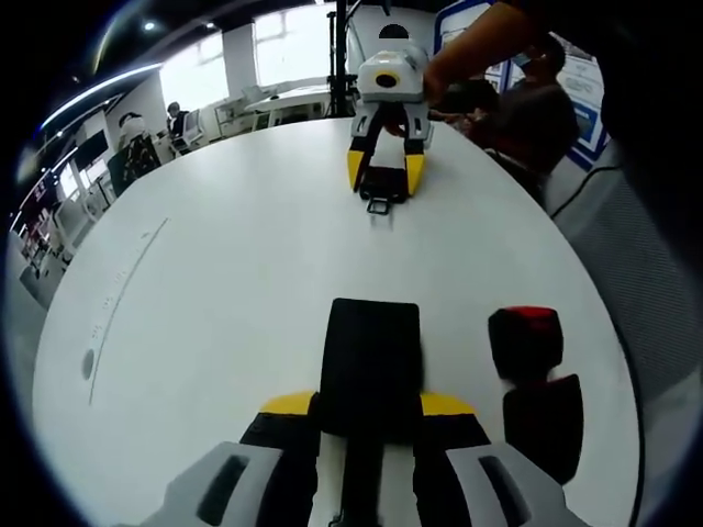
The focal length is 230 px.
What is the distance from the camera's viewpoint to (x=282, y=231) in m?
0.222

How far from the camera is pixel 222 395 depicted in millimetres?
123

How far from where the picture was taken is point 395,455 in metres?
0.104

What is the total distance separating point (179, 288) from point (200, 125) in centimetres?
465.3

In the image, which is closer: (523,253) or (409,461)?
(409,461)

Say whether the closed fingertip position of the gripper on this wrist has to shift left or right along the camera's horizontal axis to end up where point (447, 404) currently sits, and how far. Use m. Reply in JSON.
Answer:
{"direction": "right", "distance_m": 0.034}

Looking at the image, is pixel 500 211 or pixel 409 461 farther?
pixel 500 211

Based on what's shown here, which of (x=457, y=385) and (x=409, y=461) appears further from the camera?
(x=457, y=385)

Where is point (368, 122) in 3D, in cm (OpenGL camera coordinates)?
(0.7, 19.4, -23.9)

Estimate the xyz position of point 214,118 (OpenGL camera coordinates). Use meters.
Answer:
(-2.836, 3.117, -2.964)

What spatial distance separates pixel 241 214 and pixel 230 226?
0.023 m

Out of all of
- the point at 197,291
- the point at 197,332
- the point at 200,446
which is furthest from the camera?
the point at 197,291

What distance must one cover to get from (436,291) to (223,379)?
170mm

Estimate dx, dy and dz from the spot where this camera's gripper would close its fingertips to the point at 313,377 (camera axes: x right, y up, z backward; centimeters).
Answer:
(-3.4, -0.2, -1.9)

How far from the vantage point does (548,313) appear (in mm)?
121

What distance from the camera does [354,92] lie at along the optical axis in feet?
2.097

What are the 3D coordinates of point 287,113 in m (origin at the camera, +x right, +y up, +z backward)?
(-0.788, 1.747, -1.886)

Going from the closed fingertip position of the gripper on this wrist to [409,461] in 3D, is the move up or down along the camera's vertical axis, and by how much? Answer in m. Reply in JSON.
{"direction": "down", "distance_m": 0.044}

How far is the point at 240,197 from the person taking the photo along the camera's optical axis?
0.902 feet

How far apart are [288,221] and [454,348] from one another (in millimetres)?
198

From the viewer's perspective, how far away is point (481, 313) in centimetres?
15.9

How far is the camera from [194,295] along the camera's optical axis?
0.174m

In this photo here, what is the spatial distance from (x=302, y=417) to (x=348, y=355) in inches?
1.41

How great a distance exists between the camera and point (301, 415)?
0.266 ft

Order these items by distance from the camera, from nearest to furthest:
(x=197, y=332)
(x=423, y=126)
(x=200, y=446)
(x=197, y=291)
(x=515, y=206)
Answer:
(x=200, y=446), (x=197, y=332), (x=197, y=291), (x=423, y=126), (x=515, y=206)

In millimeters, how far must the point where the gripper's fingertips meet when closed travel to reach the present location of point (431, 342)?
56

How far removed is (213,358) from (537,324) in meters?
0.224
